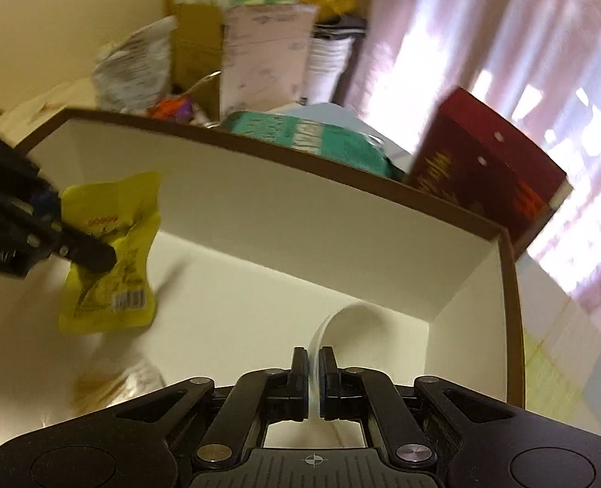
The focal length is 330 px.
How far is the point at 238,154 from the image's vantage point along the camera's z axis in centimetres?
22.0

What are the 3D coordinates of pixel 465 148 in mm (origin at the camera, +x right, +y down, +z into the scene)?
(111, -67, 207)

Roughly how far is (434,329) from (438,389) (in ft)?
0.574

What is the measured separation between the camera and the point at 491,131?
18.6 cm

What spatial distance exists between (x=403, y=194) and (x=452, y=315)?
91mm

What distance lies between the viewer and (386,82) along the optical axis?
4.238 ft

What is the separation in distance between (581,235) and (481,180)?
1.132 metres

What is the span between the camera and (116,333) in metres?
0.215

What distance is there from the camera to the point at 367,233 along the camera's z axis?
0.229 m

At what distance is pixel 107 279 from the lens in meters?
0.216

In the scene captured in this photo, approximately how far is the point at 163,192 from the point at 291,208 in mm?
111

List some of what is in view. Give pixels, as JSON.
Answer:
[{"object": "spoon", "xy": [351, 323]}]

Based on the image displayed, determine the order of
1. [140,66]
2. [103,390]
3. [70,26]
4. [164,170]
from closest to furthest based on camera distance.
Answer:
[103,390] < [164,170] < [140,66] < [70,26]

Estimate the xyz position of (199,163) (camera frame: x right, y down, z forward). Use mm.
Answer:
(-72, -59, 234)

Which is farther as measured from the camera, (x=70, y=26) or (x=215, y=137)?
(x=70, y=26)

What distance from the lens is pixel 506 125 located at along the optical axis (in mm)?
176

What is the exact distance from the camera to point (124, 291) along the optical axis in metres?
0.221

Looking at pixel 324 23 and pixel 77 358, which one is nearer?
pixel 77 358
